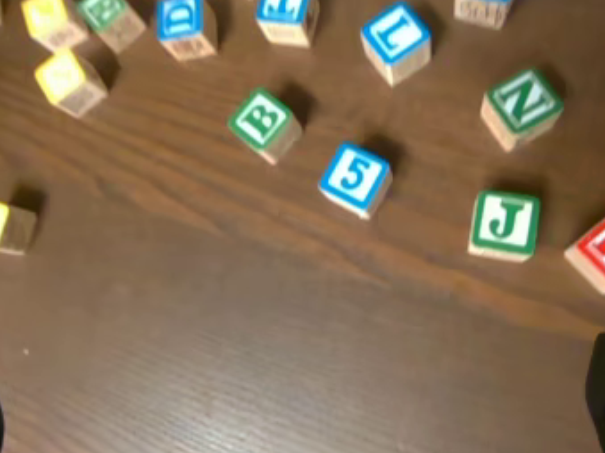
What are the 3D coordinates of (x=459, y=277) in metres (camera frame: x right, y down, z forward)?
(0.087, 0.028, 0.330)

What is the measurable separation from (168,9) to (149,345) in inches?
8.50

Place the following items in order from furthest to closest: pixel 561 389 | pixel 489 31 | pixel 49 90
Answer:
pixel 49 90 > pixel 489 31 > pixel 561 389

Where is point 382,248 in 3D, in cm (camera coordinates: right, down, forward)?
(4.6, 1.2, 34.2)

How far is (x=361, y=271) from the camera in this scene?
34.3 cm

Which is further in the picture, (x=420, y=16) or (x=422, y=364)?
(x=420, y=16)

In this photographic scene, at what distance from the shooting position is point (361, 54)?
36.4cm

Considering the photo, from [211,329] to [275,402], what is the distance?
0.190ft

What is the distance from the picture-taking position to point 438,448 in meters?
0.320

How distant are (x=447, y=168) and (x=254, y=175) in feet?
0.386

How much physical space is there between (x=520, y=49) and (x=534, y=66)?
1.4 cm

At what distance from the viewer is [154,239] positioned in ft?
1.229

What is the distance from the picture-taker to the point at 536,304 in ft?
1.050

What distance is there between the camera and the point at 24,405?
37.6 centimetres

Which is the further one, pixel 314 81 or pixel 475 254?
pixel 314 81

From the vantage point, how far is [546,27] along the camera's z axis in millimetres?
341

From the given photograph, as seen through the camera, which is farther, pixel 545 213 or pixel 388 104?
pixel 388 104

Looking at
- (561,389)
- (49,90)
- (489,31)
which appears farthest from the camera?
(49,90)

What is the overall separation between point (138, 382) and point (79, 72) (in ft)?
0.674

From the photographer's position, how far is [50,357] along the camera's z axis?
378mm

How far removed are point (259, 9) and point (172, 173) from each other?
120mm

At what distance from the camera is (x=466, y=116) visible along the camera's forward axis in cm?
34.3

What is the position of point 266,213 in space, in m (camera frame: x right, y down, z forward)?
(-0.023, -0.009, 0.361)
